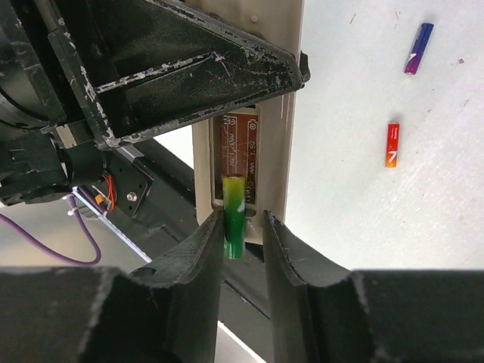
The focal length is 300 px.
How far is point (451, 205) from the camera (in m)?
0.29
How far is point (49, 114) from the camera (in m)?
0.12
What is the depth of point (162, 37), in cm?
11.7
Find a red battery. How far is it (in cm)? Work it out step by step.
Pixel: (394, 128)
Edges: (390, 167), (394, 123)
Size in the image = √((394 - 390)² + (167 - 123)²) = 44 px
Real size ≈ 4.3 cm
Distance = focal length × real size / size in the image = 300 × 4.3 / 44 = 29.3 cm
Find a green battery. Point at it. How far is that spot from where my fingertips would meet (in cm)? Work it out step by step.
Where the fingertips would meet: pixel (242, 216), depth ≈ 14.9 cm
Green battery: pixel (234, 183), depth ≈ 13.7 cm
Forward = object depth - fingertip depth = 13.7 - 14.9 = -1.2 cm
Right of the fingertips ≈ -0.4 cm
Down from the fingertips ≈ -1.7 cm
Distance = √(forward² + right² + down²) = √((-1.2)² + (-0.4)² + (-1.7)²) = 2.1 cm
